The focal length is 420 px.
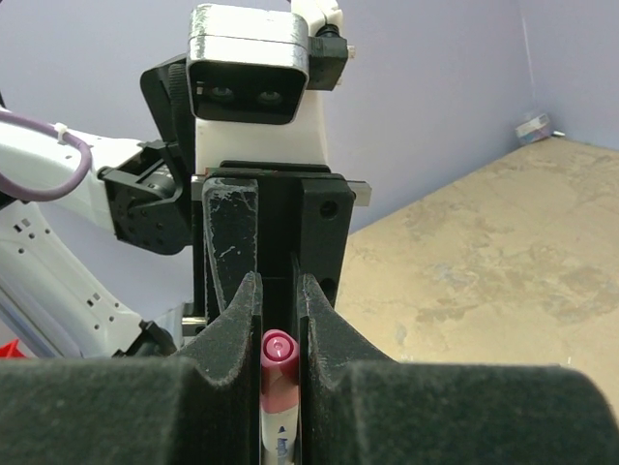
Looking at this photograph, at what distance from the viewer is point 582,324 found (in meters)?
0.428

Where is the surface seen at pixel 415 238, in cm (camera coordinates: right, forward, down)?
(16.5, 66.6, 1.0)

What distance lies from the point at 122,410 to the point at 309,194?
5.39 inches

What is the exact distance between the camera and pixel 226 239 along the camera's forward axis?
16.2cm

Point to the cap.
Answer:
(278, 363)

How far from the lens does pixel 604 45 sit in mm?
640

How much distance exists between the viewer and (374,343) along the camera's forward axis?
0.520 m

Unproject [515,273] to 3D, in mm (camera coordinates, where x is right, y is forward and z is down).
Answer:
(250, 521, 50)

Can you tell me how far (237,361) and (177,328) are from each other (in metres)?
0.715

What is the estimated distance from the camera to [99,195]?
0.950 feet

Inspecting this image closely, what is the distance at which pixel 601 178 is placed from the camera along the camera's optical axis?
1.973 feet

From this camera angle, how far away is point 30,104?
0.609 meters

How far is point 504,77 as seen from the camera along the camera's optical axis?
800 millimetres

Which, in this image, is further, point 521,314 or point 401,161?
point 401,161

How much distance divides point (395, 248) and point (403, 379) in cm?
64.8

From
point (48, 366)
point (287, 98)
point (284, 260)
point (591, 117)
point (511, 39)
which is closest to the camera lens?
point (48, 366)

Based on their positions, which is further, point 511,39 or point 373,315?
point 511,39

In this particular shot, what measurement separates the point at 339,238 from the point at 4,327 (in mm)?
890
